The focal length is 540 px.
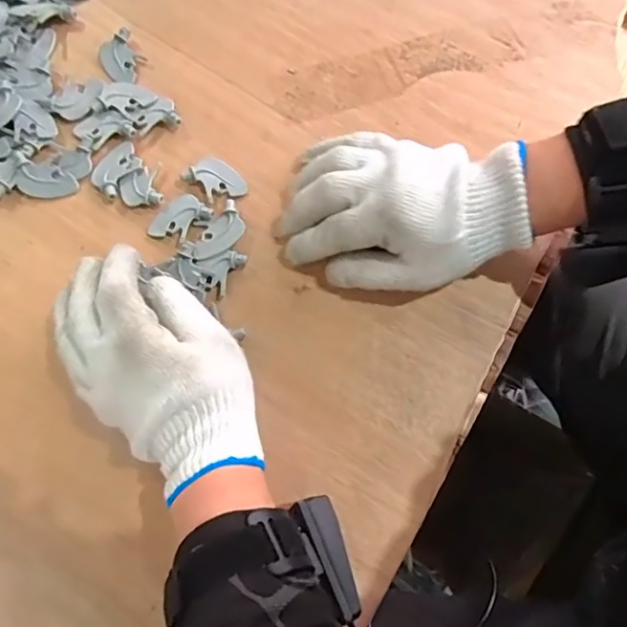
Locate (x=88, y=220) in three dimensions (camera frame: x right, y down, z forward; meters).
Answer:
(-0.171, -0.071, 0.411)

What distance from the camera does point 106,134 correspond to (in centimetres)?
42.3

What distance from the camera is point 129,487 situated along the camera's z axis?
1.202 feet

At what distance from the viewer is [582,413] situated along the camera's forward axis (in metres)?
0.510

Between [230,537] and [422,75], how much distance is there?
1.229 feet

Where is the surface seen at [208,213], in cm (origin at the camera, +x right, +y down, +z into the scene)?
(-7.8, -7.5, 40.4)

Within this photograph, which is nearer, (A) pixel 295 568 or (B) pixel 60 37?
(A) pixel 295 568

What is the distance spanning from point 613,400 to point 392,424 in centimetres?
24.2

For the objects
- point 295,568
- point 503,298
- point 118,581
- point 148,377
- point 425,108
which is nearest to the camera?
point 295,568

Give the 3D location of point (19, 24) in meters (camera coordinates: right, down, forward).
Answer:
(-0.241, -0.237, 0.445)

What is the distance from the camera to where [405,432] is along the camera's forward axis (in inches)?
14.61

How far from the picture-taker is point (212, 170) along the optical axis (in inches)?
16.35

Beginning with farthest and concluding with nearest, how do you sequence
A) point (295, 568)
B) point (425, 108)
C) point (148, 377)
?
point (425, 108) > point (148, 377) > point (295, 568)

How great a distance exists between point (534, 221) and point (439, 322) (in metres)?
0.094

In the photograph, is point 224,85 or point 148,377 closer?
point 148,377

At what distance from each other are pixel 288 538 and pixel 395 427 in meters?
0.119

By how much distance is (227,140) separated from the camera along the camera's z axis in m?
0.426

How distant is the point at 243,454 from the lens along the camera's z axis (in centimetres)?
31.7

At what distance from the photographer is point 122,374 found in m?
0.309

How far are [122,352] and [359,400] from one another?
160 mm

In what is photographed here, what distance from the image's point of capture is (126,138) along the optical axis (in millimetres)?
422

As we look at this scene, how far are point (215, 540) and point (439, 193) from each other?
240 millimetres

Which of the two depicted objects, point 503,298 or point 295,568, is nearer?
point 295,568
